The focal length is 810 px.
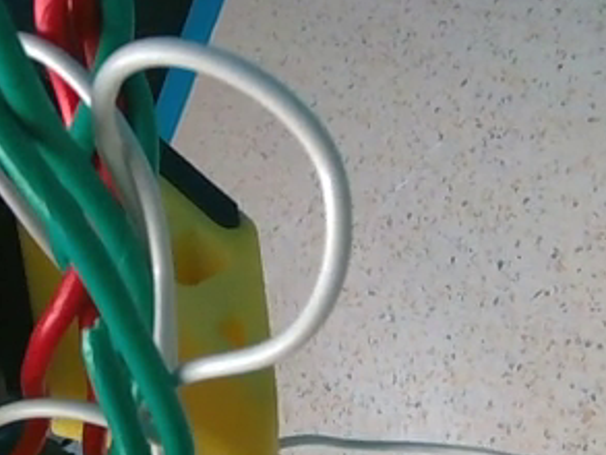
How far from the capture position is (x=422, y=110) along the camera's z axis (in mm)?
430

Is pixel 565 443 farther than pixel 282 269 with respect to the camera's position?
No

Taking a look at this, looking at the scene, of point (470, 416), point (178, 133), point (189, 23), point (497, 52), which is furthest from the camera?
point (189, 23)

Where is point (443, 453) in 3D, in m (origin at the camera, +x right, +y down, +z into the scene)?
(0.061, 0.100, 0.363)

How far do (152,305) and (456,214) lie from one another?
1.088 feet

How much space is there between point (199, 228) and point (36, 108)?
6.2cm

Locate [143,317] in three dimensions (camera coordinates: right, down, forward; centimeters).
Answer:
(-1.4, 0.8, 7.1)

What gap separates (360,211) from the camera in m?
0.452

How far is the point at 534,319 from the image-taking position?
342 millimetres

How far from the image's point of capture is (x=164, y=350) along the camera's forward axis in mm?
73

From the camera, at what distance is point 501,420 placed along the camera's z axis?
0.342 meters

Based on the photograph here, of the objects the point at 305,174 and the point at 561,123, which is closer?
the point at 561,123

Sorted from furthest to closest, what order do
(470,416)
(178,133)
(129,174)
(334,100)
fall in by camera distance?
(178,133) > (334,100) > (470,416) > (129,174)

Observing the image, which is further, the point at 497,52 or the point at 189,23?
the point at 189,23

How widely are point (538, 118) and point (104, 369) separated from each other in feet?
1.060

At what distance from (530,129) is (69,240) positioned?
1.073 feet

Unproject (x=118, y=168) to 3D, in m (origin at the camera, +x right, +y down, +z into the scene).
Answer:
(-0.017, -0.005, 0.073)

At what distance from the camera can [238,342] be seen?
0.112 metres

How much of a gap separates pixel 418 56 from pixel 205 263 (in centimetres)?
34.1

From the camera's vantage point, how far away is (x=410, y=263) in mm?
410

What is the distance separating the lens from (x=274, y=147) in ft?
1.783

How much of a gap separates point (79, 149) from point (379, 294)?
1.187 ft

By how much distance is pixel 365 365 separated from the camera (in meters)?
0.418
